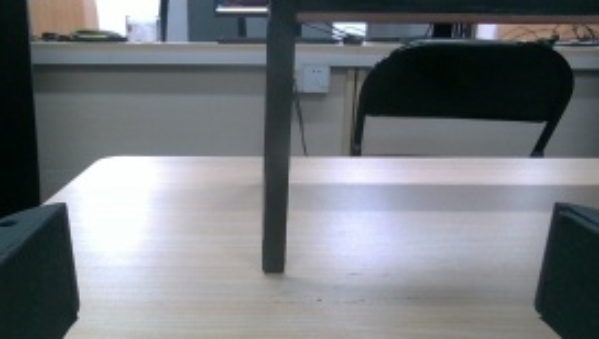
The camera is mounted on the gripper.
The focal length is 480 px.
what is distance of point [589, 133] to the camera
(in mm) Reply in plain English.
Point [589, 133] appears at a camera distance of 1638 mm.
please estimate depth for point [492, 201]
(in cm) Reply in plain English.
The depth of point [492, 201] is 42 cm.
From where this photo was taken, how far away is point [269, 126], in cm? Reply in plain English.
The depth of point [269, 126] is 23 cm.
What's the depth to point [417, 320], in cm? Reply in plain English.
In this image, the depth of point [417, 320] is roughly 22 cm.
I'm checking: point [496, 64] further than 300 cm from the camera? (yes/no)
no
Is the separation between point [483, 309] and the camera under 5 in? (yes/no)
no
